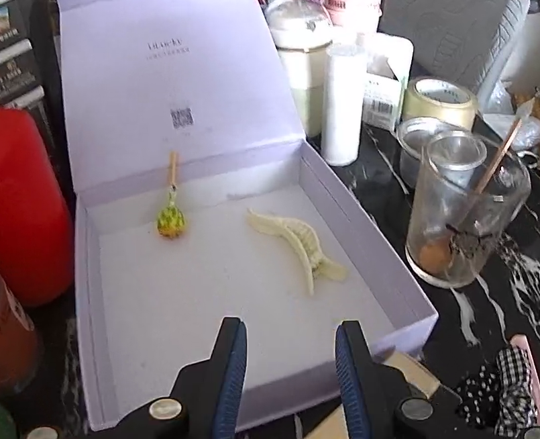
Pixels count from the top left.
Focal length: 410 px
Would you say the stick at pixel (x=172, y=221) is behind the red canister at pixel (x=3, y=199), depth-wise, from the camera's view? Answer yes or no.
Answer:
yes
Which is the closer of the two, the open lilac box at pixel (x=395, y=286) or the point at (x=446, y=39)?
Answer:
the open lilac box at pixel (x=395, y=286)
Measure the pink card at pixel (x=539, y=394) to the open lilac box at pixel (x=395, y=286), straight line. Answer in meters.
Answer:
0.136 m
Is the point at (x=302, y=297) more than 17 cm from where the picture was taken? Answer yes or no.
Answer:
yes
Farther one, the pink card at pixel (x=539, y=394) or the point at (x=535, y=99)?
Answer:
the point at (x=535, y=99)
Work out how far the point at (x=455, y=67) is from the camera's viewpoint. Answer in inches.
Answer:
25.4 in
